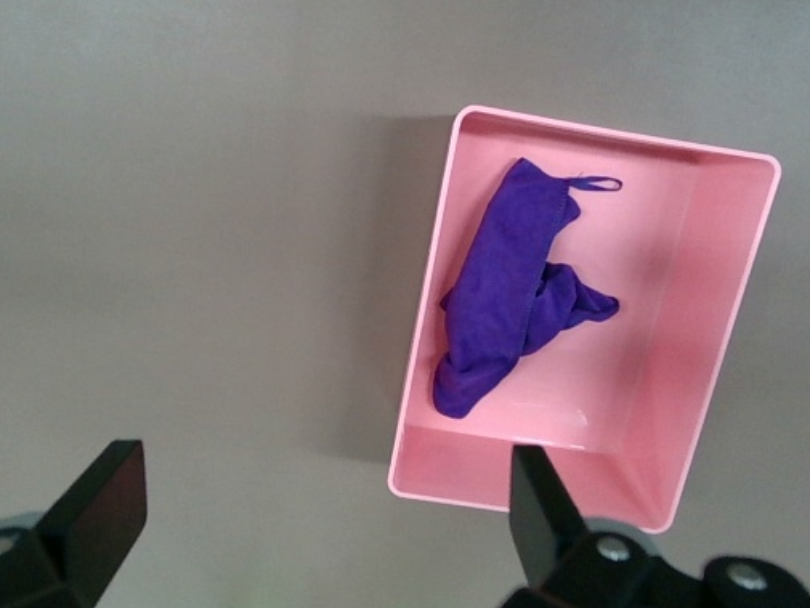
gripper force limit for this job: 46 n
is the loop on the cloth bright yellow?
no, it's purple

Is the cloth at (502, 292) left or right of the robot hand?
right

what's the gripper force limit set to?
the gripper force limit is 46 n.

Camera-to-cloth at (502, 292) range (cm)? Digits only.
53.3

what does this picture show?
a crumpled purple cloth lies in a pink rectangular bin on a plain grey surface, with black gripper fingers at the bottom edge.

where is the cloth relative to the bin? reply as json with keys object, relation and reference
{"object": "cloth", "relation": "in", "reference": "bin"}

